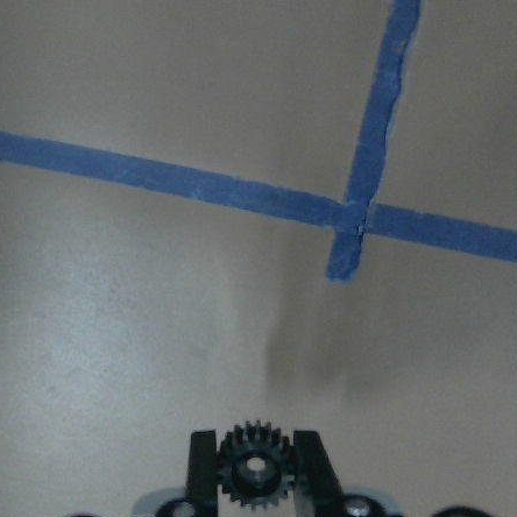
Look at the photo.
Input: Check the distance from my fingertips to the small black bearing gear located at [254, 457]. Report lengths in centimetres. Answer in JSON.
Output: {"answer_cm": 0.9}
